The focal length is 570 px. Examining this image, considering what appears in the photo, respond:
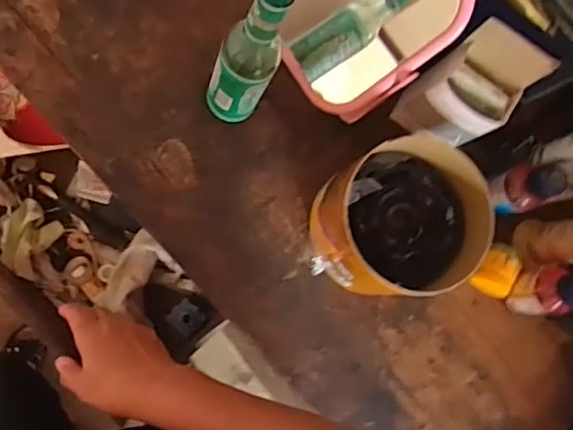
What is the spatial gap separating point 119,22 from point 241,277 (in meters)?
0.286

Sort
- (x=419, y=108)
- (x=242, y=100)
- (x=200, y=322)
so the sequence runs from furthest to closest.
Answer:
(x=200, y=322) → (x=419, y=108) → (x=242, y=100)

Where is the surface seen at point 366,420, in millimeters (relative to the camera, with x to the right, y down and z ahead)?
(80, 206, 565)

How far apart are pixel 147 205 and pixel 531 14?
1.348 ft

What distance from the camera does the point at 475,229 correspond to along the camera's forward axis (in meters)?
0.520

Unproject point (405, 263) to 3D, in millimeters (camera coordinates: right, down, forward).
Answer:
(113, 47, 548)

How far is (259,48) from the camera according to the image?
44.0cm

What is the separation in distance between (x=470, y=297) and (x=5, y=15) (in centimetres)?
55.0

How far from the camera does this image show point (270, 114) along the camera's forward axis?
580 millimetres

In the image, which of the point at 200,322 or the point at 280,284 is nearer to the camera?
the point at 280,284

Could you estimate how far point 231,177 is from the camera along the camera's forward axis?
1.854 feet

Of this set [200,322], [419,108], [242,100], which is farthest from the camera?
[200,322]

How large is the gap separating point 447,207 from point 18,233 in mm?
435

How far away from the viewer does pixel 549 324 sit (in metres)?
0.620

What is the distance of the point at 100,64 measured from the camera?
0.560 metres

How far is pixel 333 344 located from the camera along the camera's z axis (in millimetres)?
572

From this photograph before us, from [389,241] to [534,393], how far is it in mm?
246

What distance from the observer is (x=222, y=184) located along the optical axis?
1.846 ft

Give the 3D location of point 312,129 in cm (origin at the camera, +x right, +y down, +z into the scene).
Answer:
(2.6, -8.9, 59.8)

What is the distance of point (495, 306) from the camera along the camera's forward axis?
2.017 ft

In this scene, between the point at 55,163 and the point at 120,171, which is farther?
the point at 55,163

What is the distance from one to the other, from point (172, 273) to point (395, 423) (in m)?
0.287

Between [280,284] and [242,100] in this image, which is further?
[280,284]
